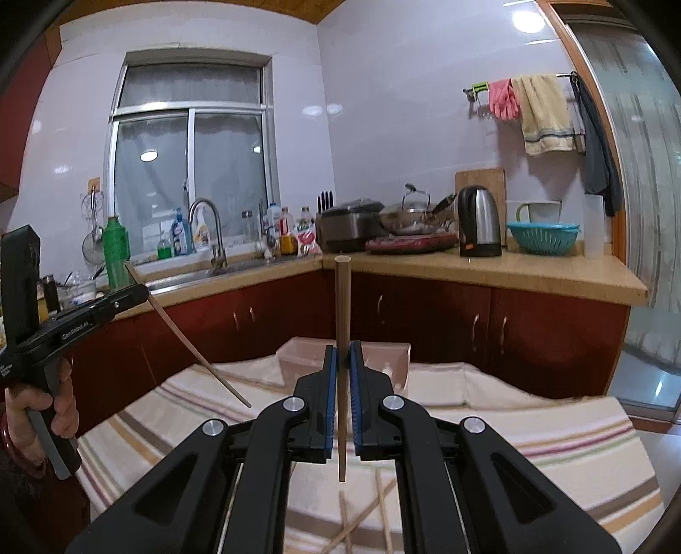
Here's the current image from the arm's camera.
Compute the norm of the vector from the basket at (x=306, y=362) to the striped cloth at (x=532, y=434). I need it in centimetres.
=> roughly 36.6cm
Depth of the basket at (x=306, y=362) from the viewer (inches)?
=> 13.2in, roughly.
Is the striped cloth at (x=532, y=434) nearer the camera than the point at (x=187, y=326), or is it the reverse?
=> The striped cloth at (x=532, y=434) is in front.
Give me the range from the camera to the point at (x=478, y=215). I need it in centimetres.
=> It's about 69.3cm away.
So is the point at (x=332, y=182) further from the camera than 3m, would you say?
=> nope
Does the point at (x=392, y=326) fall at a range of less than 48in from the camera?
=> yep
